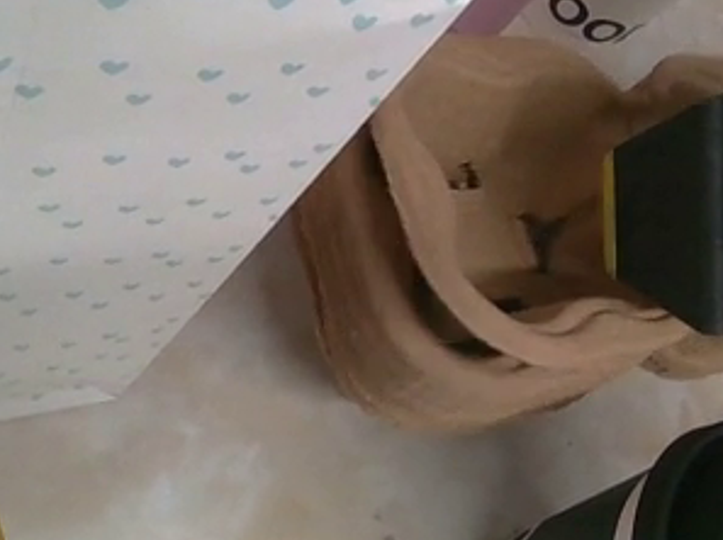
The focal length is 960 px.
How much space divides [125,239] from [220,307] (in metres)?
0.15

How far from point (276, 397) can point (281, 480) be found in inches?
1.07

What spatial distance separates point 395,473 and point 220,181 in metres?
0.19

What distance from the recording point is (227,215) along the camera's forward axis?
180mm

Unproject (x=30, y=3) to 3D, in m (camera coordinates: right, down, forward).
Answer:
(-0.036, -0.029, 0.105)

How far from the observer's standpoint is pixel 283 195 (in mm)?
180

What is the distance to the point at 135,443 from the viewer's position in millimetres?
299

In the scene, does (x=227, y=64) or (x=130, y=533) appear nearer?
(x=227, y=64)

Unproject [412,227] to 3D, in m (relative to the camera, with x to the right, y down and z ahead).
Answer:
(0.014, -0.011, 0.250)

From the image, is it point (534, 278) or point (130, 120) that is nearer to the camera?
point (130, 120)

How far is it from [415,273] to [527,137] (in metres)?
0.07

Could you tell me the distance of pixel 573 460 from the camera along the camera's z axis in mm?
365

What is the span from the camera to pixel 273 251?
344mm

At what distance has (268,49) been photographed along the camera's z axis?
0.420ft

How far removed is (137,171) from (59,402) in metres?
0.15

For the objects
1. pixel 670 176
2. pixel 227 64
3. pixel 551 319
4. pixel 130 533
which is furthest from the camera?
pixel 130 533

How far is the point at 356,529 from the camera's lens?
318 millimetres

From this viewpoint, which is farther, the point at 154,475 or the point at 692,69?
the point at 692,69

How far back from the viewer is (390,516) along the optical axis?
1.066 ft

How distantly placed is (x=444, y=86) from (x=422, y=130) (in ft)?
0.05

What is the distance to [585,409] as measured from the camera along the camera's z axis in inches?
14.83

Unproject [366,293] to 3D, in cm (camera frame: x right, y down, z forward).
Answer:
(0.2, 0.6, 26.8)

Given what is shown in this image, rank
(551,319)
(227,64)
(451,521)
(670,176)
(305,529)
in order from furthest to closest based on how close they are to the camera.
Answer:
1. (451,521)
2. (305,529)
3. (551,319)
4. (670,176)
5. (227,64)
